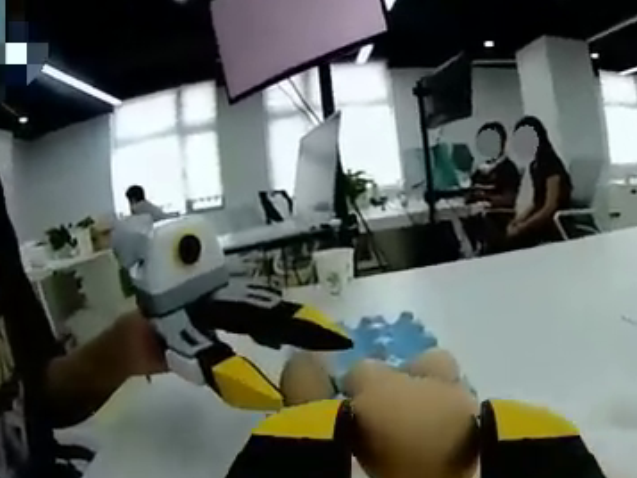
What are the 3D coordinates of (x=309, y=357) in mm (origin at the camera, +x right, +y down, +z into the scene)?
(-10, 93, 288)

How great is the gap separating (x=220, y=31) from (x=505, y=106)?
4.73 meters

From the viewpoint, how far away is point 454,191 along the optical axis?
186.4 cm

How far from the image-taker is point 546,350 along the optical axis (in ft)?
1.06

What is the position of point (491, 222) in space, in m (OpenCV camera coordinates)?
(1.114, -0.108, 2.258)

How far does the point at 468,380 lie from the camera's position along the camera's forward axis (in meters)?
0.31

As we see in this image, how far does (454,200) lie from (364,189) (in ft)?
3.67

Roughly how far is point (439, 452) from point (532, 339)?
33.6 centimetres

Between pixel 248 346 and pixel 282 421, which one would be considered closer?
pixel 282 421

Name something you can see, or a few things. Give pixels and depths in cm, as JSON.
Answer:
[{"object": "smooth tan egg", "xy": [413, 439], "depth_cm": 9.2}, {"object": "blue ridged egg tray", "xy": [382, 332], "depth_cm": 38.7}]

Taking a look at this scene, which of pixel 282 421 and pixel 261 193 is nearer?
pixel 282 421

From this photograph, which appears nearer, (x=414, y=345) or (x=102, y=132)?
(x=414, y=345)

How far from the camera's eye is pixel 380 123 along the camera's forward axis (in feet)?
15.18

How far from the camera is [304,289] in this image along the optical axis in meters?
0.77

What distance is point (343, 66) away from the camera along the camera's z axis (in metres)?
4.55

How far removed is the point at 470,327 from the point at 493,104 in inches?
200.35

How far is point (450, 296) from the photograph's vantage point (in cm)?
56.4

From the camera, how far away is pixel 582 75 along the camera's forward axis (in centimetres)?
331.5
